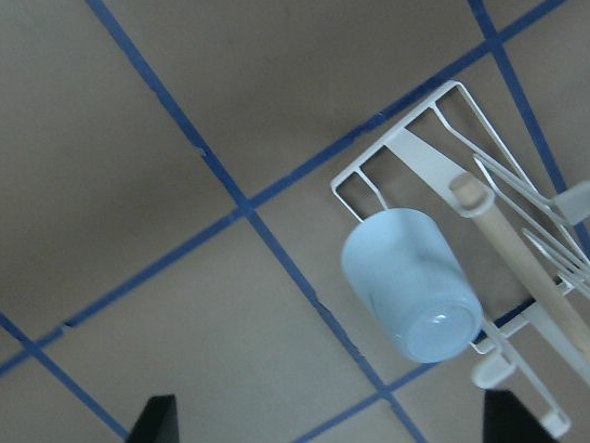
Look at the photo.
From the viewpoint of this shot, is the point at column 226, row 95 under 91 cm away? True or false?
Answer: true
Which would the camera see as farther away: the point at column 225, row 67 or the point at column 240, row 388?
Answer: the point at column 240, row 388
dist the point at column 575, row 341 to the point at column 240, row 388?
Answer: about 31.5 cm
Please tell me the depth of the point at column 269, row 145 as seen from the camera.
Answer: about 42.0 cm
whats closer to the camera the point at column 157, row 101 or the point at column 575, row 341
Answer: the point at column 575, row 341
Find the distance between the point at column 440, row 120 and the camera.
Answer: about 42.1 cm
distance from the point at column 157, row 101 to the point at column 225, row 67?
Answer: about 6.0 cm
